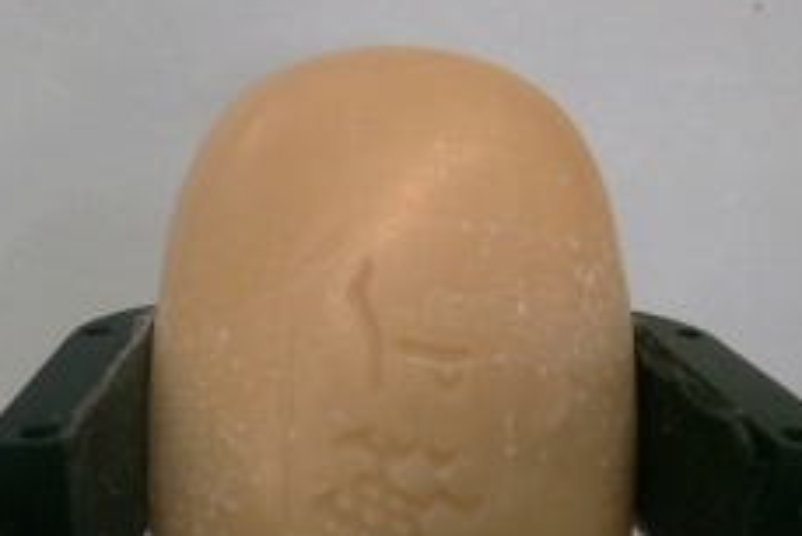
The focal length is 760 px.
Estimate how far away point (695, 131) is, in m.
0.158
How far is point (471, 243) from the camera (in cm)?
8.4
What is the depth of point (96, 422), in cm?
7.9
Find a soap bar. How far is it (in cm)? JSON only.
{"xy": [393, 366], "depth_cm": 8.0}
